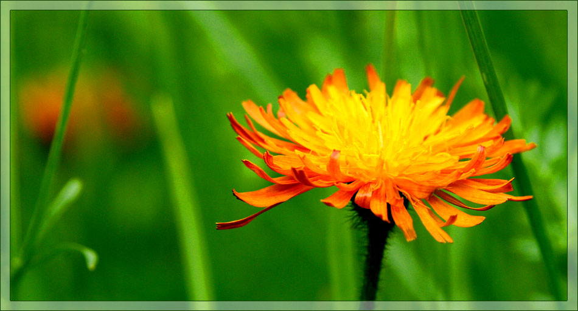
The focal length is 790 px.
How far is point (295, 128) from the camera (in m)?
0.106
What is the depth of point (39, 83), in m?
0.192
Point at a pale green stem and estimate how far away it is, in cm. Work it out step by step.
Location: (54, 149)
Endpoints: (13, 285), (86, 11)
Span in pixels = √((86 - 13)² + (285 - 11)²) = 284 px
Physical span ≈ 3.9 cm
Distance from the camera = focal length · physical span / span in pixels = 790 · 3.9 / 284 = 10.8 cm
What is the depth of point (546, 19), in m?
0.160
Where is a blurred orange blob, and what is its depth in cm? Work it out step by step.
Location: (85, 109)
Endpoints: (20, 101), (136, 112)
Span in pixels = √((136 - 20)² + (112 - 101)²) = 117 px
Physical span ≈ 2.7 cm
Distance from the camera = focal length · physical span / span in pixels = 790 · 2.7 / 117 = 18.2 cm
